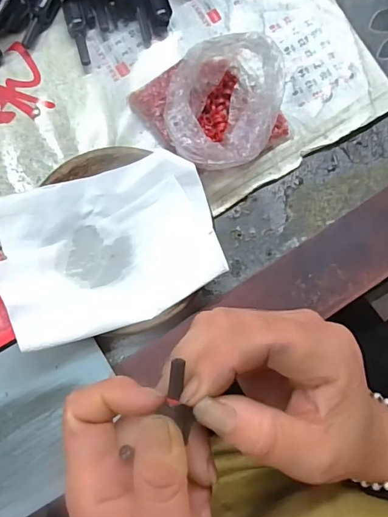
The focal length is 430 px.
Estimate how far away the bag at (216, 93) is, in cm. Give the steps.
Edges: (162, 145), (280, 51)
Physical span ≈ 9.3 cm
Apparent span = sqrt((280 - 162)^2 + (145 - 51)^2) = 151 px
Depth = focal length * physical span / apparent span = 430 * 9.3 / 151 = 26.5 cm
